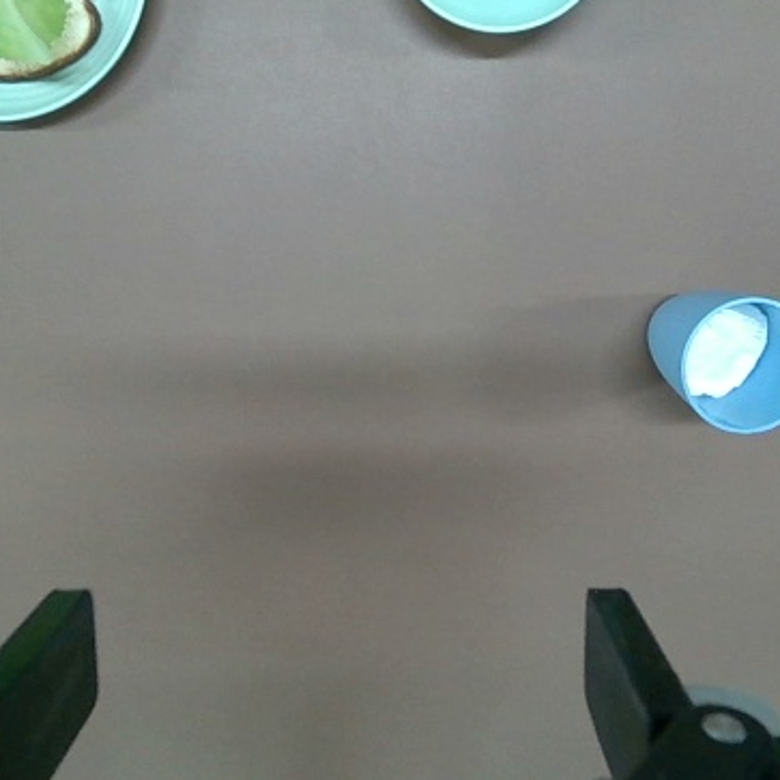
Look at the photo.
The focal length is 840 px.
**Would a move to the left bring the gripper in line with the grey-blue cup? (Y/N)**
N

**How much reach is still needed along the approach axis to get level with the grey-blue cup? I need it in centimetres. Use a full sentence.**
Along where the gripper points, the separation between its tips and the grey-blue cup is 33.4 cm.

